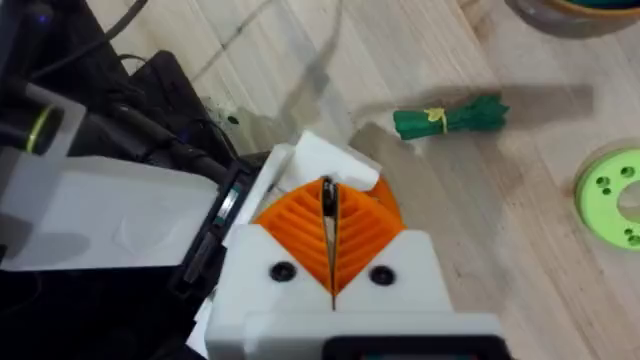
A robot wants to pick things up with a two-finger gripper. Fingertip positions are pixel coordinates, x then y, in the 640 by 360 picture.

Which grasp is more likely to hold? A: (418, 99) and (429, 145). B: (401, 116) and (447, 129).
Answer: A

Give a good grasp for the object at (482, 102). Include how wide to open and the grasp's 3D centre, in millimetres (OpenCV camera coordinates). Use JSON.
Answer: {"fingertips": [[446, 96], [449, 142]], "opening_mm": 44, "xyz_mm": [118, -53, 350]}

